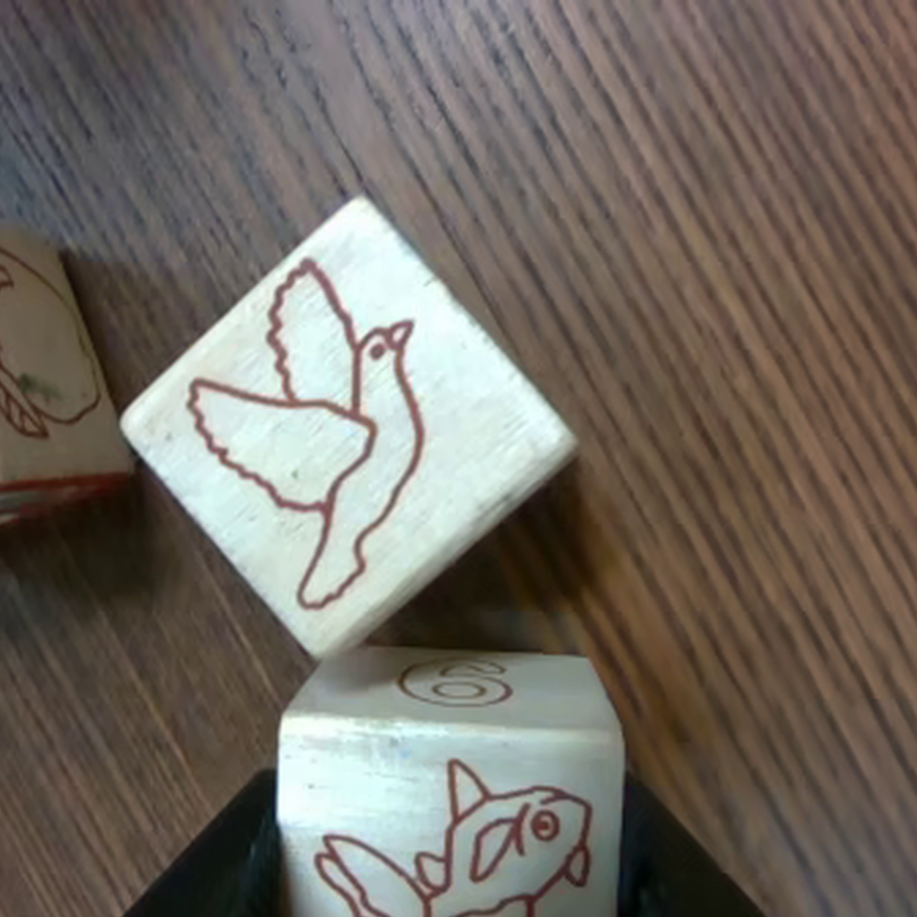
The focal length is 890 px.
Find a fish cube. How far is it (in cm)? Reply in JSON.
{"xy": [451, 749], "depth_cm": 7.6}
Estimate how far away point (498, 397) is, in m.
0.07
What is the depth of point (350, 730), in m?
0.08
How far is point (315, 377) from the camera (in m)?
0.07
